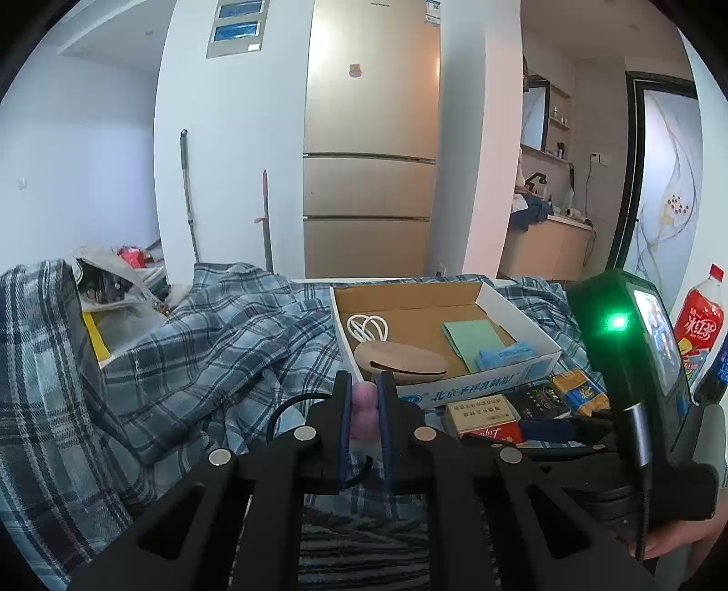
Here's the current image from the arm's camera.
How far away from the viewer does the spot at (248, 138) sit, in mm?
1217 millimeters
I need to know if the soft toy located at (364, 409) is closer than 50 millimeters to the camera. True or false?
false
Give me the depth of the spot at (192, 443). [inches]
6.2 inches
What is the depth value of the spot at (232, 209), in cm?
139.3 centimeters
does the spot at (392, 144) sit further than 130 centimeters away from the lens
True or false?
false
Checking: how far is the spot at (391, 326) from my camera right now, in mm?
358 millimeters
